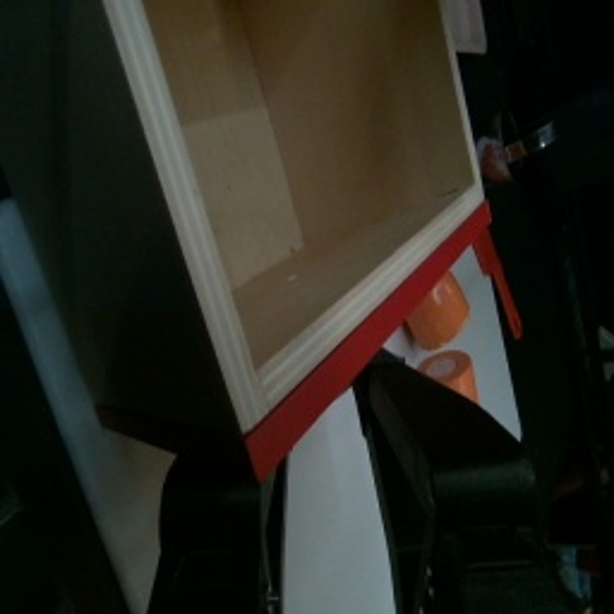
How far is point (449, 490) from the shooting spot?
2.77 inches

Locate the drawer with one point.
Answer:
(312, 183)

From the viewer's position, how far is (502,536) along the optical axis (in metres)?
0.07

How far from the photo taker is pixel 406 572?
0.10 metres

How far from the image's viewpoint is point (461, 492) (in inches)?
2.76

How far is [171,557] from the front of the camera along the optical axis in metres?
0.07

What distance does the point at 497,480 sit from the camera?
71 millimetres
